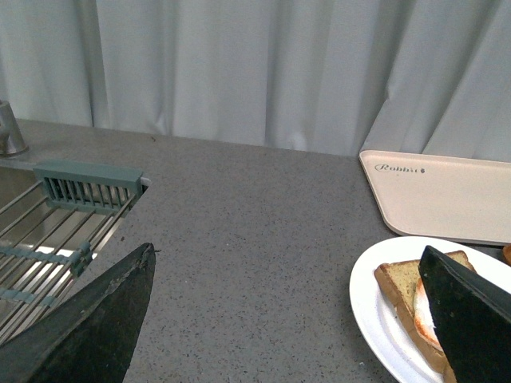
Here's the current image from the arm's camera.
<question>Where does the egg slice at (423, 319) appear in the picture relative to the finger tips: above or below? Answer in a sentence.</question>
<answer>The egg slice at (423, 319) appears below the finger tips in the picture.</answer>
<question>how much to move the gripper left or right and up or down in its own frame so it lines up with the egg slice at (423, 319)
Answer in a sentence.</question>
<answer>Aligning the claw with the egg slice at (423, 319) in the gripper's frame takes 6.1 in right and 7.5 in down.</answer>
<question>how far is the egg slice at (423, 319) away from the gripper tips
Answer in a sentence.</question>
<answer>The gap between the jaw tips and the egg slice at (423, 319) is about 10.9 in.</answer>
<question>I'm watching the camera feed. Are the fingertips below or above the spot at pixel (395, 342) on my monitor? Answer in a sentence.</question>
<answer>In the image, the fingertips are above the spot at pixel (395, 342).</answer>
